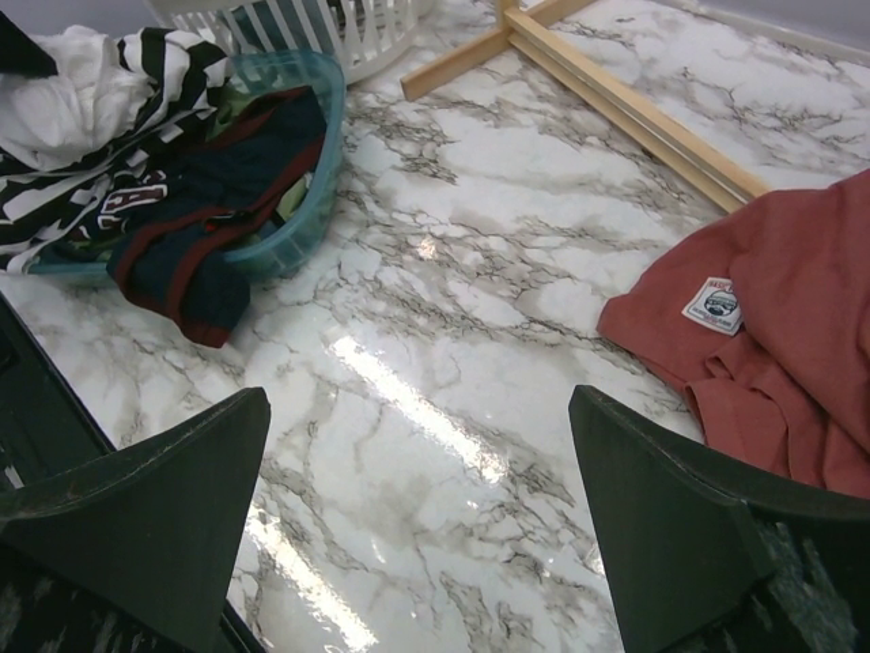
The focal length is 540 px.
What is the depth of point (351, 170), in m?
0.546
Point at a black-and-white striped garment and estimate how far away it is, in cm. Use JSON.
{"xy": [188, 68], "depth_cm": 45.7}
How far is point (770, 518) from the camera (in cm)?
6.0
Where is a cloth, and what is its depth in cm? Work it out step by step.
Location: (59, 119)
Opposite edges: (17, 158), (115, 45)
Size in pixels = sqrt((115 - 17)**2 + (158 - 45)**2) = 150 px
Physical size ~ 12.3 cm
Depth = focal length * physical size / size in pixels = 540 * 12.3 / 150 = 44.3 cm
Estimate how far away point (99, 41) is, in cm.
43.1
